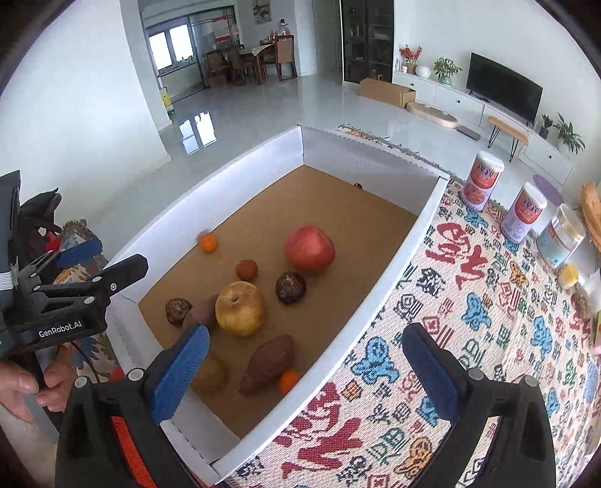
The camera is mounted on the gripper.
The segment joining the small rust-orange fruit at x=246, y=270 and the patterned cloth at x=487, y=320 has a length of 36.9 cm.
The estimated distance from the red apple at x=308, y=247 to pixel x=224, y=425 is 25.2 cm.
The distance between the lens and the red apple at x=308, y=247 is 29.3 cm.
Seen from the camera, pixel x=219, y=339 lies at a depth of 28.2 cm.
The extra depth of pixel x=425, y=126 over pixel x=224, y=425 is 157.2 cm.
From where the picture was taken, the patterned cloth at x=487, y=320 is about 26.2 cm away.
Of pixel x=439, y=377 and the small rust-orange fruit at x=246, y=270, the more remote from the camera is the small rust-orange fruit at x=246, y=270.
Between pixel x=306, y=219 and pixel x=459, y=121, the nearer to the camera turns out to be pixel x=306, y=219.
